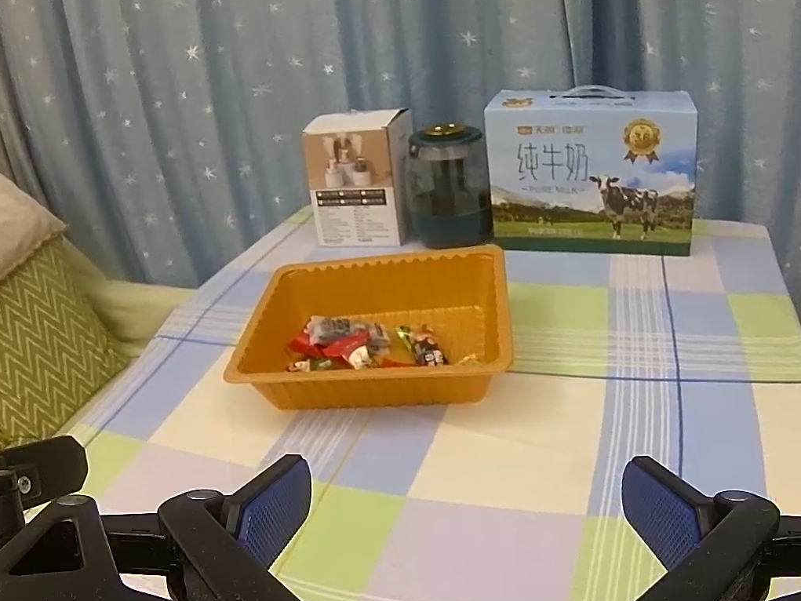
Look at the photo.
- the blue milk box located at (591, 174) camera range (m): 0.74
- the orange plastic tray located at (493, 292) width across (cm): 28
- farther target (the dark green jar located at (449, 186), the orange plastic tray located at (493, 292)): dark green jar
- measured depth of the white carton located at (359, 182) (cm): 82
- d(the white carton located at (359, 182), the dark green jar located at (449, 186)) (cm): 13
